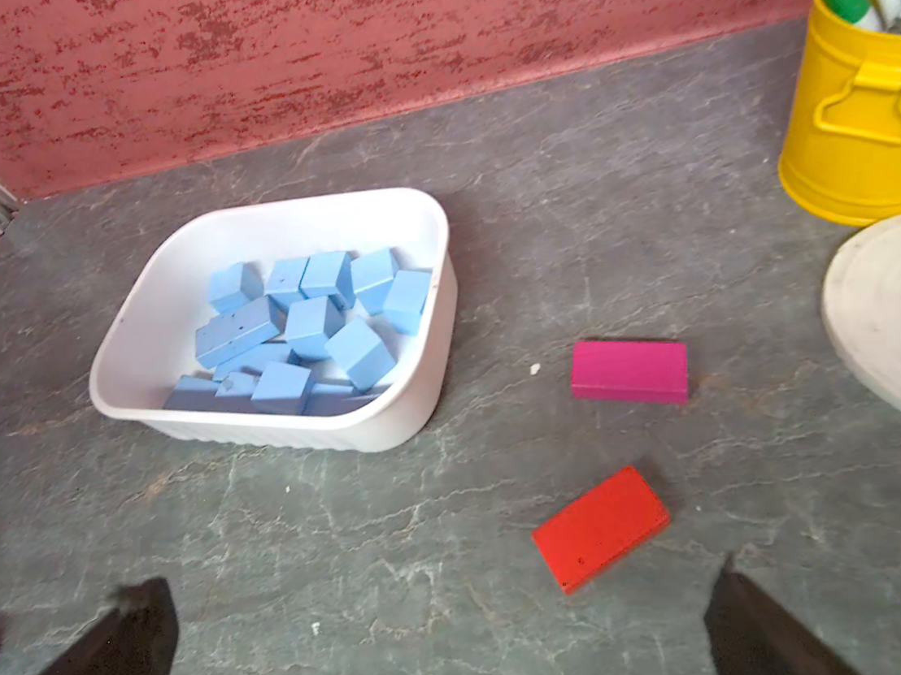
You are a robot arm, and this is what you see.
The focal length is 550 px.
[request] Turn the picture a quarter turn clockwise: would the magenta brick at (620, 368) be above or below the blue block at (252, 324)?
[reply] Below
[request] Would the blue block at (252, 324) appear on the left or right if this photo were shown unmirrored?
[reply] Left
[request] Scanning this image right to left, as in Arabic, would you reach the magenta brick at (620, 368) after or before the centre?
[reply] Before
